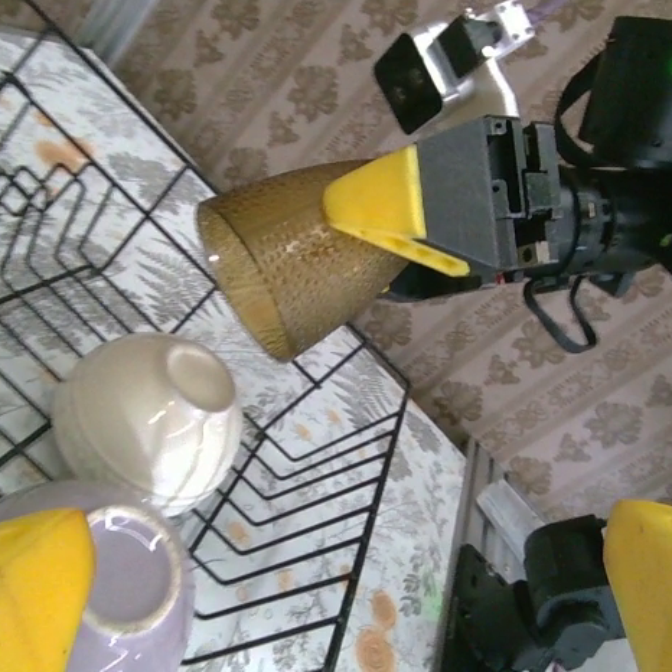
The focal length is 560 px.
Operator: To get the lilac bowl at (136, 622) more centred, should the arm rotate the camera a bit left?
(1) yes (2) no
Robot: 1
Operator: To drag the lilac bowl at (136, 622) away from the centre of the photo, which way should it be pulled, right or left?
(1) right (2) left
Robot: 2
